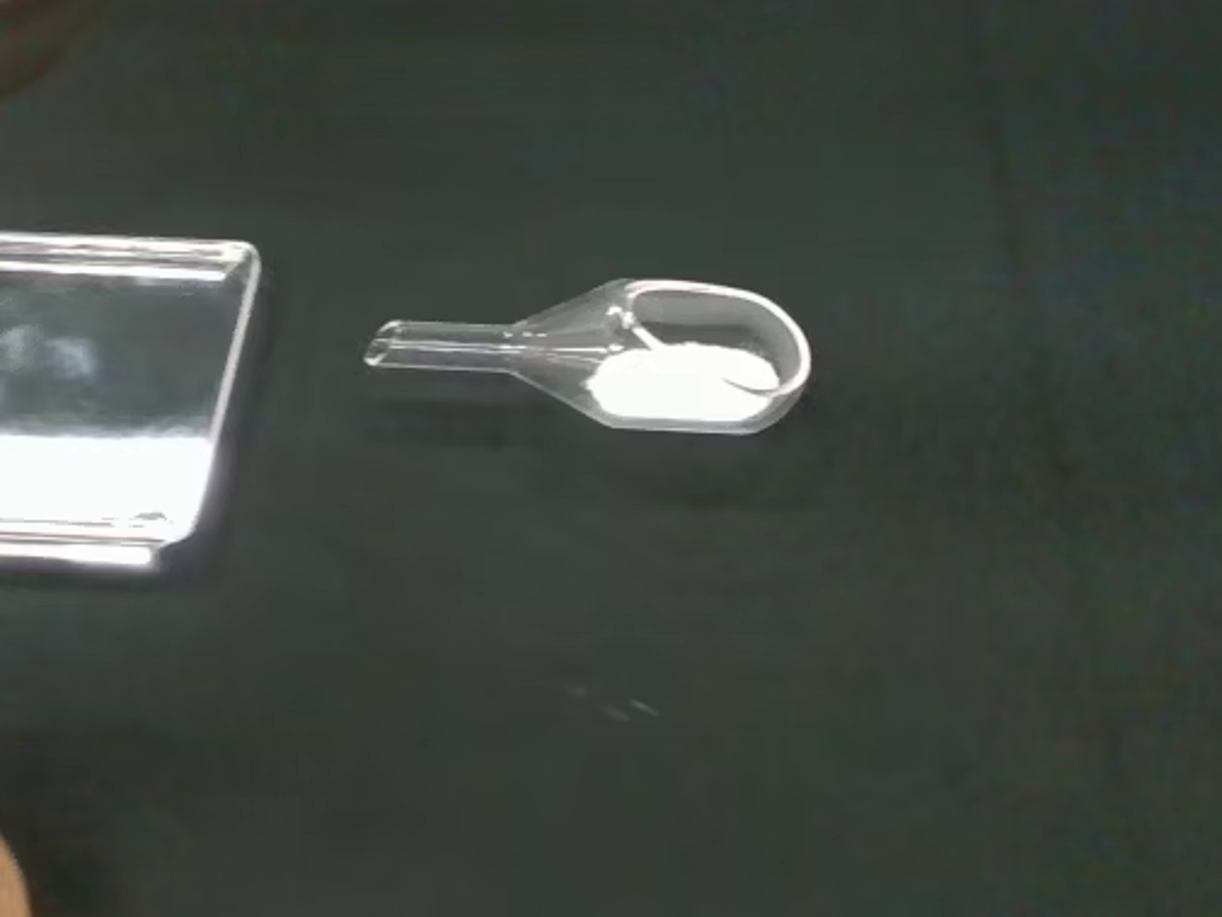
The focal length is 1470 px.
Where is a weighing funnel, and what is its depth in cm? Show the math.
Pixel: (567, 356)
Edges: (377, 337), (812, 365)
Size in pixels = √((812 − 377)² + (365 − 337)²) = 436 px
Real size ≈ 10.7 cm
Depth = focal length × real size / size in pixels = 1470 × 10.7 / 436 = 36.1 cm
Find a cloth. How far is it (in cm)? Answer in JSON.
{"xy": [823, 787], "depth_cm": 30.4}
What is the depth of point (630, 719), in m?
0.314
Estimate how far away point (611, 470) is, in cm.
35.1
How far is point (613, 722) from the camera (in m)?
0.314
